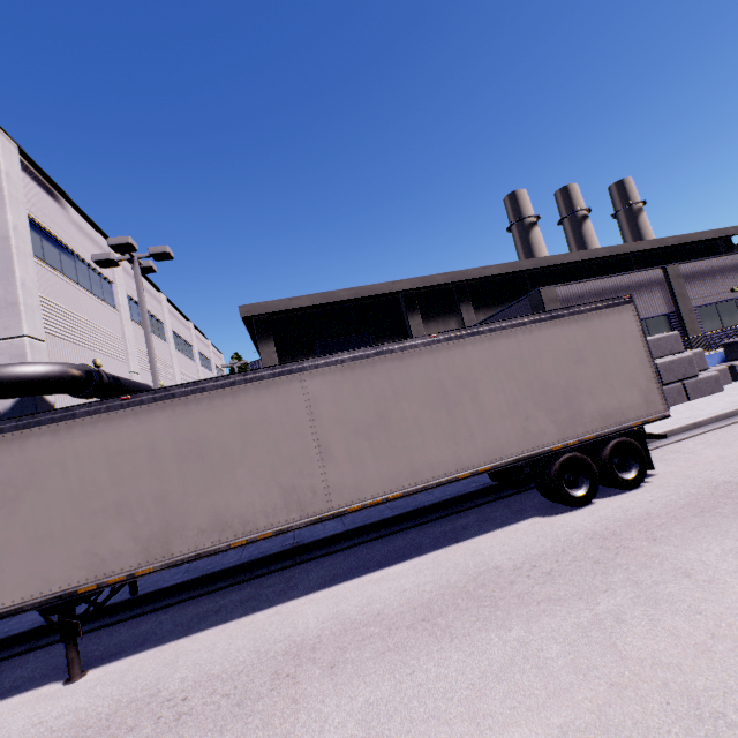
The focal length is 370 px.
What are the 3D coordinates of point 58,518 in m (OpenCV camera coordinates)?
(-4.74, 2.28, 5.63)

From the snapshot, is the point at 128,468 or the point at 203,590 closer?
the point at 128,468

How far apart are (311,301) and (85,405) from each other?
1830cm

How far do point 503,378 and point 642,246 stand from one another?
31.0 metres

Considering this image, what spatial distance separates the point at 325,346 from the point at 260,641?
19886mm

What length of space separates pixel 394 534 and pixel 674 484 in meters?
5.84

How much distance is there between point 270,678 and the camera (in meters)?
4.52

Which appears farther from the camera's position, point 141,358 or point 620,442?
point 141,358

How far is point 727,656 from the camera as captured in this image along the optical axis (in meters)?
3.33

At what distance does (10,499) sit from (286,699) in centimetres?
500

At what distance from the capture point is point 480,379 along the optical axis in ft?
24.1

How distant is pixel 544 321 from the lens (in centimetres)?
784

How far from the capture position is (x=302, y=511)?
6.33 meters

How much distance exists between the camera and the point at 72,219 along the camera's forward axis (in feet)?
55.3

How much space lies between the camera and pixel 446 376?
23.7 ft

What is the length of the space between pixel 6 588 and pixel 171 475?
261cm

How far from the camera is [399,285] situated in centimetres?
2494

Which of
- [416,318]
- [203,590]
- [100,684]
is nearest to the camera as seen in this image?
[100,684]

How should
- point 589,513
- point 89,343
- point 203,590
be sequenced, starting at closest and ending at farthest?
point 589,513
point 203,590
point 89,343

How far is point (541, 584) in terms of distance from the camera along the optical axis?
5133 millimetres

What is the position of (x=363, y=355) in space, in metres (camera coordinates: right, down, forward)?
(-0.10, -0.25, 6.95)

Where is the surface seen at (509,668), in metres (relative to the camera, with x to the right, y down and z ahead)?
(1.44, 3.07, 3.79)
